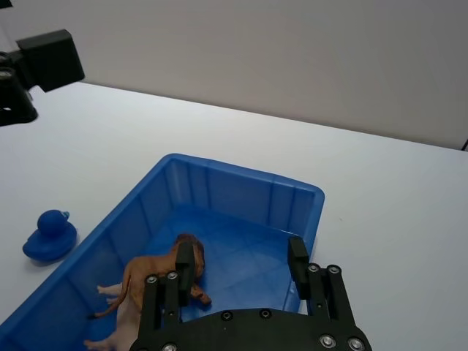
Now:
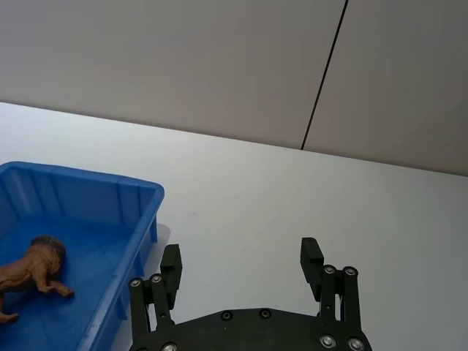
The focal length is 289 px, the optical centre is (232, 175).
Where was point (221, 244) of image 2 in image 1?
[378, 260]
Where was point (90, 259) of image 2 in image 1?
[239, 259]
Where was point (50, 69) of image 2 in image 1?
[190, 60]
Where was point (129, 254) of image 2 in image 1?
hidden
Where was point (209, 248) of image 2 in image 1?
[364, 264]
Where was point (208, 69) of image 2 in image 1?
[357, 54]
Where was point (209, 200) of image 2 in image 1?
[356, 206]
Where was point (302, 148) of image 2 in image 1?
[463, 148]
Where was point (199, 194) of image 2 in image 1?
[344, 197]
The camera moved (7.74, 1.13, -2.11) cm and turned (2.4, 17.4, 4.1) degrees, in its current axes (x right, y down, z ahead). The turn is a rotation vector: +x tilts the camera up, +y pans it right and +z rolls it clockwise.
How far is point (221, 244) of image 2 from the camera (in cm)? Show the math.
Match in image 1: (378, 260)
Lens distortion: small
Without the rotation = (378, 260) rotated by (-2.4, -17.4, -4.1) degrees = (286, 257)
Shift in x = 286 - 221 = 65 px
Pixels from centre = 286 - 232 = 54 px
Depth = (focal length * move right - pixels from centre * move ahead) / shift = (289 * 7.74 - 54 * (-2.11)) / 65 = (2236.86 - (-113.94)) / 65 = 2350.8 / 65 = 36.2 cm
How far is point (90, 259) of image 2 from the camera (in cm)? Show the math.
Match in image 1: (239, 259)
Lens distortion: small
Without the rotation = (239, 259) rotated by (-2.4, -17.4, -4.1) degrees = (156, 278)
Shift in x = 156 - 90 = 66 px
Pixels from centre = 156 - 232 = -76 px
Depth = (focal length * move right - pixels from centre * move ahead) / shift = (289 * 7.74 - (-76) * (-2.11)) / 66 = (2236.86 - 160.36) / 66 = 2076.5 / 66 = 31.5 cm
